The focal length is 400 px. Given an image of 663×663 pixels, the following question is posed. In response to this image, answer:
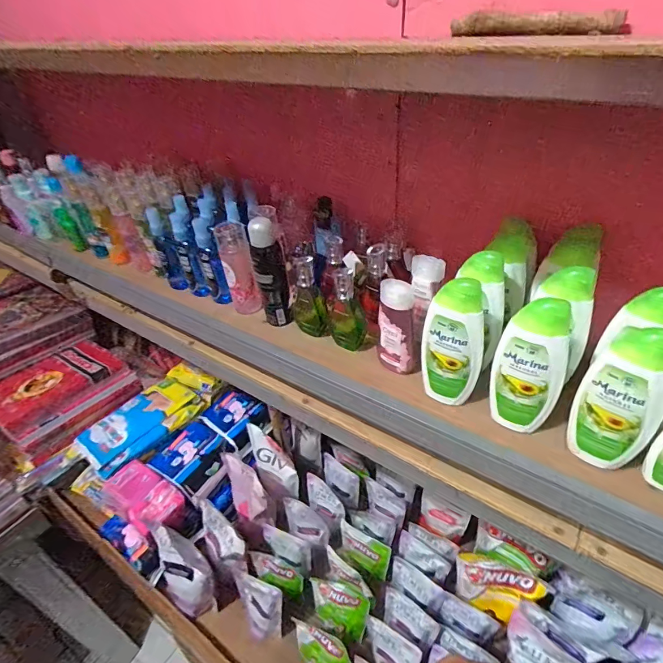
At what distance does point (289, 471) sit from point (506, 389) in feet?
1.625

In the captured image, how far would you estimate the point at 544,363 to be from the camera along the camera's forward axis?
37.7 centimetres

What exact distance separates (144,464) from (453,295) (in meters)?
0.664

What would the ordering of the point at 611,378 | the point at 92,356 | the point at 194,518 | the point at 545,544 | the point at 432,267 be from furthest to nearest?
the point at 92,356 → the point at 194,518 → the point at 545,544 → the point at 432,267 → the point at 611,378

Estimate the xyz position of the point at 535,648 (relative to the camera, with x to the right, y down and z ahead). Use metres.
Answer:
(0.267, 0.411, 0.525)

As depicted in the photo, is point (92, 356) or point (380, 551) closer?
point (380, 551)

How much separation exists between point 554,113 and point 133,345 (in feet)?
3.786

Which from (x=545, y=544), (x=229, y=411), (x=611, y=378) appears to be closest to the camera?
(x=611, y=378)

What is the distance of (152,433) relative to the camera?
0.816 m

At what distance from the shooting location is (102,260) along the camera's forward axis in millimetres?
837

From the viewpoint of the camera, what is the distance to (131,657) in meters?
1.273

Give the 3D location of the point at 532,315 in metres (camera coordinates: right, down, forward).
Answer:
(0.193, -0.016, 0.369)

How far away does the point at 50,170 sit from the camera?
93.6cm

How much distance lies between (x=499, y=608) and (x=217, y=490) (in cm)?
51.8

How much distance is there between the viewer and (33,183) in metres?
0.976

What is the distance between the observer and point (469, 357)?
430 millimetres

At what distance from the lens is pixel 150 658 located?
4.194 feet

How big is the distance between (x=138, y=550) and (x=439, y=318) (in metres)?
0.667

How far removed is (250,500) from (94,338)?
65.3cm

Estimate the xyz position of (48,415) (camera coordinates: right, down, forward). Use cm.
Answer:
(-58.9, 17.2, 87.7)

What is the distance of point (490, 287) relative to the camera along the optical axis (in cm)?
44.0

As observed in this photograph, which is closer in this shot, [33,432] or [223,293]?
[223,293]

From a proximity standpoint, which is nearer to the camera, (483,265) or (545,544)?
(483,265)
